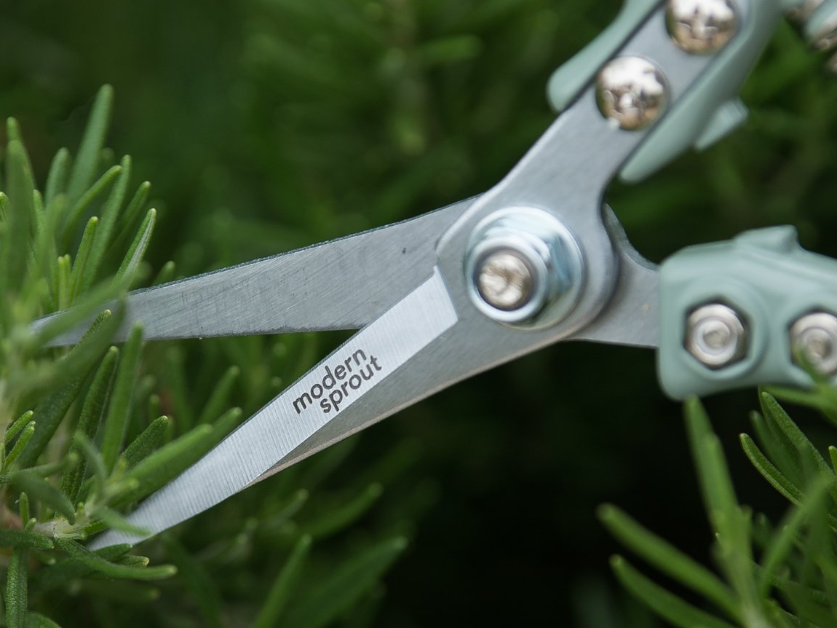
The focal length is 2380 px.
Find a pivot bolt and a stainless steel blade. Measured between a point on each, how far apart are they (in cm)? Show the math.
Pivot bolt: pixel (523, 268), depth ≈ 24.8 cm
Stainless steel blade: pixel (295, 285), depth ≈ 25.5 cm
Gap in the image plane ≈ 2.4 cm
Depth gap = 25.5 − 24.8 = 0.7 cm
Distance = √(gap in the image plane² + depth gap²) = √(2.4² + 0.7²) = 2.5 cm
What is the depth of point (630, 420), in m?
0.327
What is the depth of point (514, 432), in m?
0.331
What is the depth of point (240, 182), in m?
0.333
